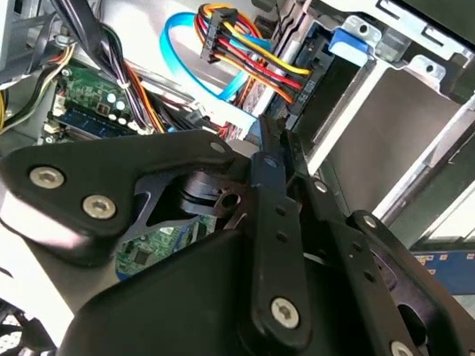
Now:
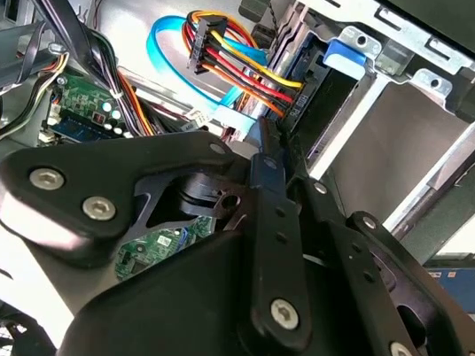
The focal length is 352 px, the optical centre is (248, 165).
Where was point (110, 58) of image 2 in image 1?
[117, 49]
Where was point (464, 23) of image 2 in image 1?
[457, 12]
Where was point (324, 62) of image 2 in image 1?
[330, 50]
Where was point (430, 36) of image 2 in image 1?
[426, 25]
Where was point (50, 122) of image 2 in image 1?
[55, 113]
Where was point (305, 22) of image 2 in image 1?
[308, 13]
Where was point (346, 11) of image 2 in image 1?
[350, 2]
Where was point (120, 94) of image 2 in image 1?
[127, 84]
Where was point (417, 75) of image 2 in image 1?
[414, 61]
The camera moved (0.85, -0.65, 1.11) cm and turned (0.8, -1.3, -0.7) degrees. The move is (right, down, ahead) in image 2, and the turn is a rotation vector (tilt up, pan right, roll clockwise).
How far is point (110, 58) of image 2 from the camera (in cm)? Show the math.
Match in image 1: (117, 49)
Lens distortion: small
Corrected for the turn = (117, 49) rotated by (-0.8, 1.3, 0.7) degrees = (128, 54)
Parallax in x = 128 − 110 = 18 px
Pixels from centre = 128 − 248 = -120 px
Depth = (focal length × move right − pixels from centre × move ahead) ÷ parallax = (352 × 0.85 − (-120) × 1.11) ÷ 18 = (299.2 − (-133.2)) ÷ 18 = 432.4 ÷ 18 = 24.0 cm
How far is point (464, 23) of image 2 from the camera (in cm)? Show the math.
Match in image 1: (457, 12)
Lens distortion: small
Corrected for the turn = (457, 12) rotated by (-0.8, 1.3, 0.7) degrees = (469, 18)
Parallax in x = 469 − 464 = 5 px, too small to triangulate
Depth by eye ≈ 11.9 cm
